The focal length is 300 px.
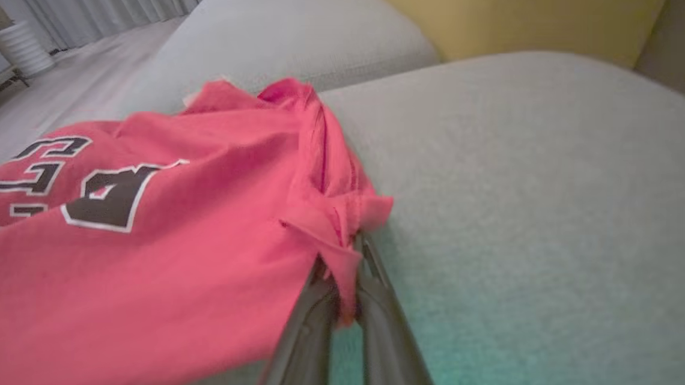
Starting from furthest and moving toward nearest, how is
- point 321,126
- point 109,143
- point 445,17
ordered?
point 445,17 → point 109,143 → point 321,126

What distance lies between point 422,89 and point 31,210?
313mm

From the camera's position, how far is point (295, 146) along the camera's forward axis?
0.690ft

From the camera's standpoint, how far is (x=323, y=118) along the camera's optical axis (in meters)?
0.219

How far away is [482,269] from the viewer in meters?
0.133

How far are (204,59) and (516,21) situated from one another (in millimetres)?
476

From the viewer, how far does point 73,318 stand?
4.79 inches

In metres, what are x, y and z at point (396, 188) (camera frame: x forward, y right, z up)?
(0.179, 0.032, 0.002)

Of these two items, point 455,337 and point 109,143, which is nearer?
point 455,337

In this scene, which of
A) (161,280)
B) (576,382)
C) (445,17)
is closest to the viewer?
(576,382)

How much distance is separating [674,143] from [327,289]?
247 millimetres

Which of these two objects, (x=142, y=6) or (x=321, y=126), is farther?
(x=142, y=6)

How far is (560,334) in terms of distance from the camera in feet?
0.359

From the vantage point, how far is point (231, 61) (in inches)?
19.19

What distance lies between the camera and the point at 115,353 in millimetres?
108

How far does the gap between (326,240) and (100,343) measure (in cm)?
10.4

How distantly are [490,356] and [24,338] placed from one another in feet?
0.635

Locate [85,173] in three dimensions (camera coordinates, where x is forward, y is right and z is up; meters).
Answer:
(0.208, -0.182, 0.013)

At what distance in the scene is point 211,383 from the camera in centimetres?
11.1

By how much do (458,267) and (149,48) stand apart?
9.096 feet

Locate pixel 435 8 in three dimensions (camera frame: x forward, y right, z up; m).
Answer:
(0.507, 0.154, 0.303)

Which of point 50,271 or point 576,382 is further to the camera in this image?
point 50,271

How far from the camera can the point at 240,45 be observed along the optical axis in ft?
1.704
